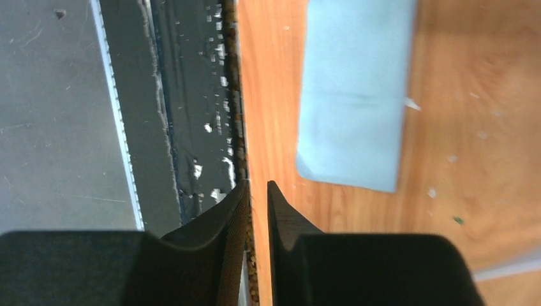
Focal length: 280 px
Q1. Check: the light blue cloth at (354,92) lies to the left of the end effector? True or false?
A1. False.

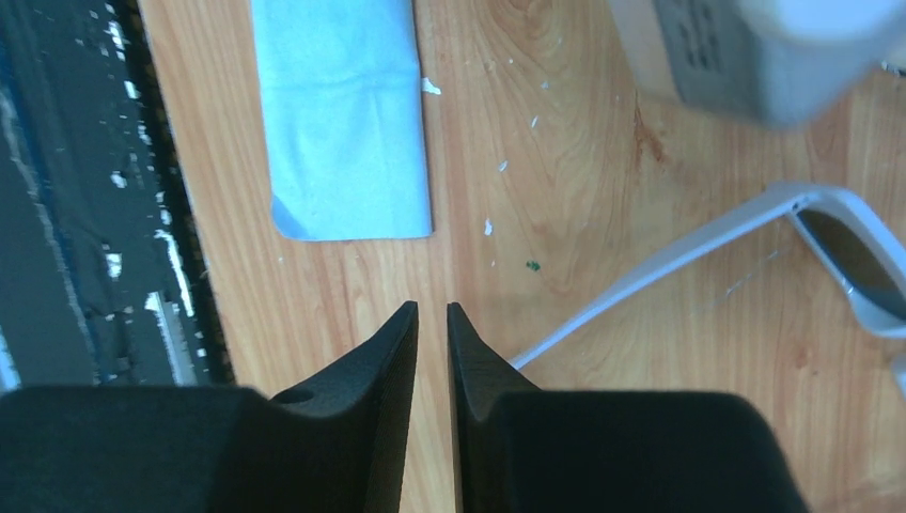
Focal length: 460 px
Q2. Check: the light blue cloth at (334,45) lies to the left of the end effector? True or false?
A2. True.

